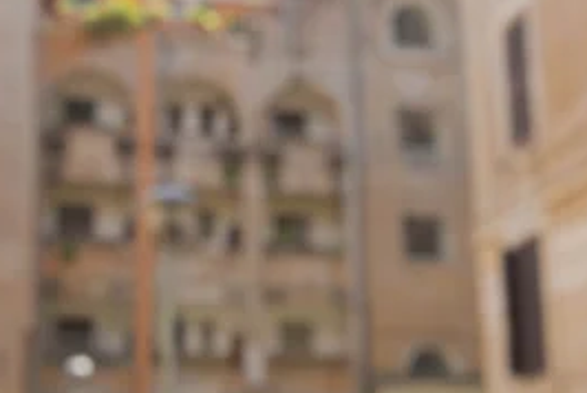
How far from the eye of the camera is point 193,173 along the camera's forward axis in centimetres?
3395

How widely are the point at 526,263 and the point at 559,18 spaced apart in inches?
137

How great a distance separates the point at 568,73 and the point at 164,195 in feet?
22.9

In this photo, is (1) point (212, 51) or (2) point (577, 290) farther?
(1) point (212, 51)

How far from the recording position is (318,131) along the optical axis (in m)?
35.6

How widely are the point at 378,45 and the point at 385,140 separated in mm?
2829

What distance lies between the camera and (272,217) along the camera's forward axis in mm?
34991

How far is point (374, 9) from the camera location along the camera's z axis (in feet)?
119

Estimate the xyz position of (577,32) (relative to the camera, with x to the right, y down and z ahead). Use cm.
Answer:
(367, -213, 1665)

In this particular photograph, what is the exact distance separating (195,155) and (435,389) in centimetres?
886

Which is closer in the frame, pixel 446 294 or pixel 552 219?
pixel 552 219

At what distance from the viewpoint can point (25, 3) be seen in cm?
3165

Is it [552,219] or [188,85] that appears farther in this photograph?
[188,85]

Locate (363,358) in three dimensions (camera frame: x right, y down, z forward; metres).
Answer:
(1.82, 4.27, 33.78)

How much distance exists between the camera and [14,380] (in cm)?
2903

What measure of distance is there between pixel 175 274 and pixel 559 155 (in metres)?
17.4

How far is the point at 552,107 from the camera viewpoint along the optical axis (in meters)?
17.2

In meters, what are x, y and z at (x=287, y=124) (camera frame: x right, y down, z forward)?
(-0.16, -2.04, 36.12)

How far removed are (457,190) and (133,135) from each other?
9152 mm

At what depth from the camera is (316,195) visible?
34683 millimetres

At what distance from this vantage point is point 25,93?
102 feet
